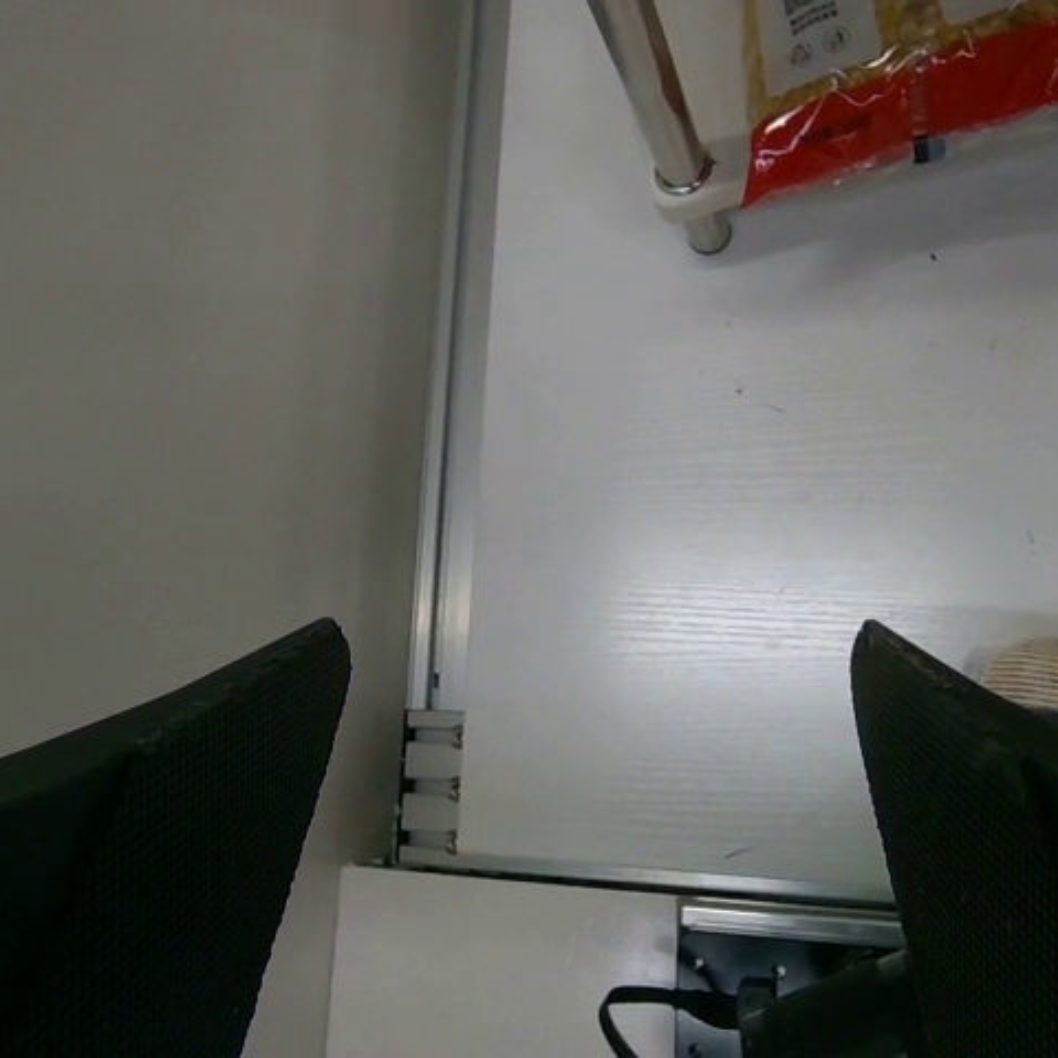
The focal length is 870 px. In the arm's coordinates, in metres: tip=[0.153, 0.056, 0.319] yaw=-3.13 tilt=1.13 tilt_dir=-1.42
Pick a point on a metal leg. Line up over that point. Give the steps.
Metal leg: at (631, 31)
Where the gripper would land: (787, 702)
Gap right in the picture ≈ -0.033 m
Gap up in the picture ≈ 0.253 m
Picture right, in the arm's axes = (cos(yaw), sin(yaw)) = (cos(-3.13), sin(-3.13)) = (-1.000, -0.012)
Picture up, in the arm's axes = (-sin(yaw), cos(yaw)) = (0.012, -1.000)
Move = gap right × picture right + gap up × picture up = -0.033 × (-1.000, -0.012) + 0.253 × (0.012, -1.000) = (0.036, -0.253) m
Goal = tip + move = (0.153, 0.056) + (0.036, -0.253) = (0.189, -0.197) m
Distance to move = √(0.036² + (-0.253)²) = 0.256 m
Lined up before moving (within 0.02 m)? 0.256 ≥ 0.02, so no
